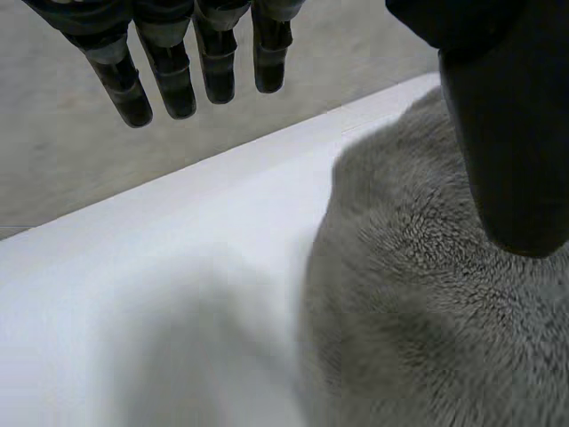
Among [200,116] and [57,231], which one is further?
[200,116]

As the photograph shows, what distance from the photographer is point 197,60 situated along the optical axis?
560 mm

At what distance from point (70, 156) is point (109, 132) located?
6.4 cm

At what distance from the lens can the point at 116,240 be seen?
0.417 metres

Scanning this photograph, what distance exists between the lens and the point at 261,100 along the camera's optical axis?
0.647m

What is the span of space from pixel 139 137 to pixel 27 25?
0.605 ft

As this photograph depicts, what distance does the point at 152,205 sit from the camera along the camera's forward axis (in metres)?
0.485

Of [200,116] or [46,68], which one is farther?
[200,116]

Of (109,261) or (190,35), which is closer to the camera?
(109,261)

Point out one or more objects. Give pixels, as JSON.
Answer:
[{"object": "towel", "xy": [427, 303]}]

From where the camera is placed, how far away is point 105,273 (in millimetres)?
361

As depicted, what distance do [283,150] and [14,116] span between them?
373 millimetres

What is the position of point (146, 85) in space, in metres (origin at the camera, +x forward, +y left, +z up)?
(0.527, 0.211, 0.198)

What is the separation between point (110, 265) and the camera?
0.371 m

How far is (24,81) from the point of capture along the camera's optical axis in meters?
0.444

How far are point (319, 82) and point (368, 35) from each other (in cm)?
16.7

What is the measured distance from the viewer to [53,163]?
1.593 ft

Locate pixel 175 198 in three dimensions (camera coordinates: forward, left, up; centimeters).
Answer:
(49.2, 15.5, 2.5)
